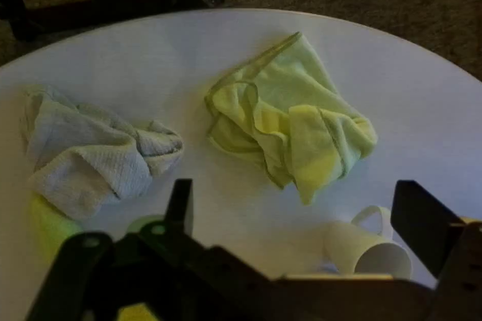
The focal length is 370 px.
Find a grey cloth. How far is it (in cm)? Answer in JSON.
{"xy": [94, 157], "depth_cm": 42.8}
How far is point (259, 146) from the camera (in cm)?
50.8
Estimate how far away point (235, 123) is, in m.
0.500
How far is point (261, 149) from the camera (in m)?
0.507
